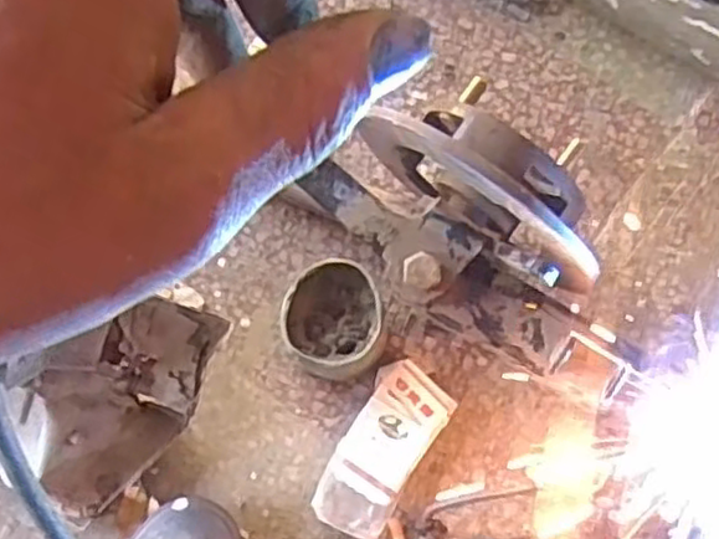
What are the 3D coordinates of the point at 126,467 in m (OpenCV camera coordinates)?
(-0.190, 0.161, 0.656)

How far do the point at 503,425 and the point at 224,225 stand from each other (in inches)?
21.65

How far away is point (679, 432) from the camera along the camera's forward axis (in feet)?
1.777

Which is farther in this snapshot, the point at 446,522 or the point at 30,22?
the point at 446,522

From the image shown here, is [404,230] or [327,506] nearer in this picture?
[404,230]

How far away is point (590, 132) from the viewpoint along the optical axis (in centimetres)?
74.2

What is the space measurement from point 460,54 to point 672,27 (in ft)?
0.594

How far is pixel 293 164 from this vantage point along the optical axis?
163 millimetres

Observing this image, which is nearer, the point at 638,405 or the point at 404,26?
the point at 404,26

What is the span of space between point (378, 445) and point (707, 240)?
32.9 centimetres

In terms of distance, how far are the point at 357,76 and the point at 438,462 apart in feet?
1.738

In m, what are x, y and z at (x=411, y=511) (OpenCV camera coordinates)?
(0.041, 0.192, 0.646)

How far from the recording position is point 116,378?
61.6cm

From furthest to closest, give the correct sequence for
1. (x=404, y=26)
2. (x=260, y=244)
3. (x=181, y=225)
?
(x=260, y=244)
(x=404, y=26)
(x=181, y=225)

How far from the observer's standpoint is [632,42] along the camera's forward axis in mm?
771

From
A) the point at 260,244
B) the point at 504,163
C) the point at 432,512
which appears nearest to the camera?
the point at 504,163

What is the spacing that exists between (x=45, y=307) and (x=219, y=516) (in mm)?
520

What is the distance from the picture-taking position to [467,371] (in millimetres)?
679

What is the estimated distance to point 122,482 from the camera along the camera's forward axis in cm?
65.4

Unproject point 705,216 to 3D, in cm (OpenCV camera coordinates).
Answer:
(29.5, -4.4, 71.6)

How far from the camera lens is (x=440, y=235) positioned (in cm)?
56.1

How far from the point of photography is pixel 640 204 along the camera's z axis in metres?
0.722

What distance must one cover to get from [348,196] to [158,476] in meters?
0.281
